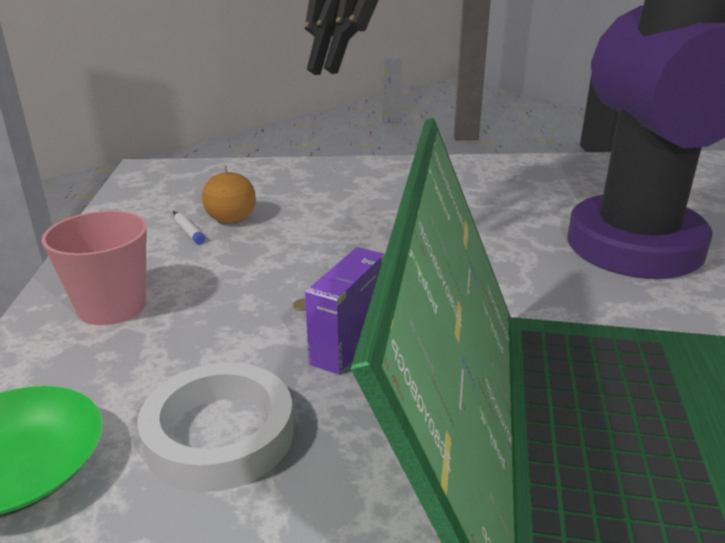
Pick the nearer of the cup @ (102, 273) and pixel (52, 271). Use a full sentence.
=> Between the cup @ (102, 273) and pixel (52, 271), the lens is nearest to the cup @ (102, 273).
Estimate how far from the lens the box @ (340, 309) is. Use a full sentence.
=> The box @ (340, 309) sits 51.2 cm from the camera.
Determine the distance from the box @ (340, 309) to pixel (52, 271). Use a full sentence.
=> A string stretched from the box @ (340, 309) to pixel (52, 271) would measure 34.5 cm.
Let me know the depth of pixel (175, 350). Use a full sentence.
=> In this image, the depth of pixel (175, 350) is roughly 56.8 cm.
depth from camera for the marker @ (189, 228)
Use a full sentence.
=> The depth of the marker @ (189, 228) is 74.3 cm.
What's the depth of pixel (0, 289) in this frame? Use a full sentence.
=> Seen from the camera, pixel (0, 289) lies at a depth of 199.1 cm.
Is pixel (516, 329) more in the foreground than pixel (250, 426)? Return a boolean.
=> false
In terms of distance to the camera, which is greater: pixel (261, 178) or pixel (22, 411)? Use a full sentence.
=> Looking at pixel (261, 178) and pixel (22, 411), the one further back is pixel (261, 178).
